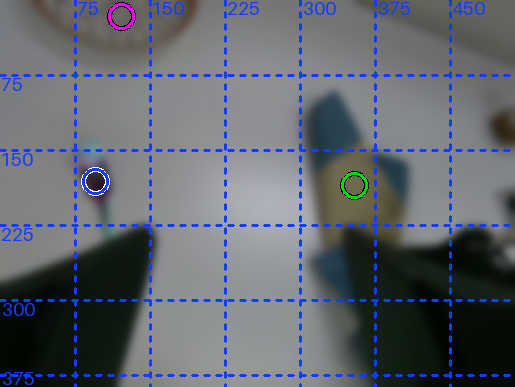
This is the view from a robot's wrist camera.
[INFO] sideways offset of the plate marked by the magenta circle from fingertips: left by 176 millimetres
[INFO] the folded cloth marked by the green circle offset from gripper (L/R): right by 146 millimetres
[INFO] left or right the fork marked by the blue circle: left
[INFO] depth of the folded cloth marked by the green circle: 462 millimetres
